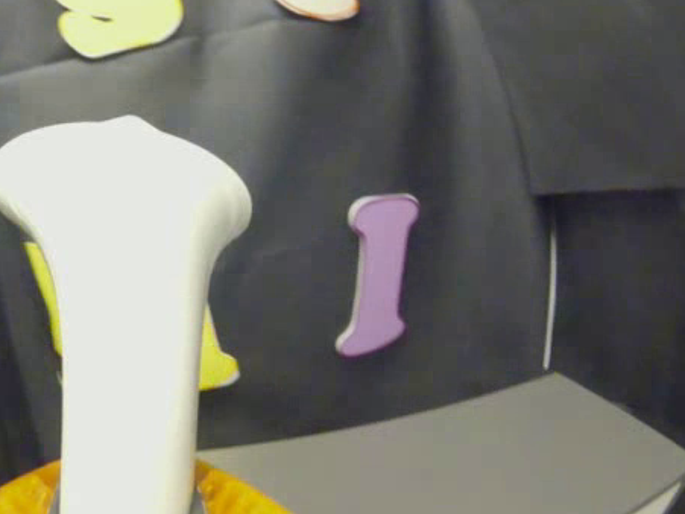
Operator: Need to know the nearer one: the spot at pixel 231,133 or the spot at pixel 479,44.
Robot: Going with the spot at pixel 231,133.
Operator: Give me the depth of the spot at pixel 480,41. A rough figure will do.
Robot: Depth: 81cm.
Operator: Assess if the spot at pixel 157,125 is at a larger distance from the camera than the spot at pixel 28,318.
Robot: yes
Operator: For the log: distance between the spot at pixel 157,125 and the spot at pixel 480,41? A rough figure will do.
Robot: It comes to 63cm.
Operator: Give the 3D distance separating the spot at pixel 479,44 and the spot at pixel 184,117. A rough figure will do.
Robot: Around 57cm.
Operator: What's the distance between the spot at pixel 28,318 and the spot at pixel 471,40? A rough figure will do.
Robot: The distance is about 88cm.
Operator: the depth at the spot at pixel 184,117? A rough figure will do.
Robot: I'd estimate 68cm.
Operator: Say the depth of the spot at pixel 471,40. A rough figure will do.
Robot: Depth: 81cm.
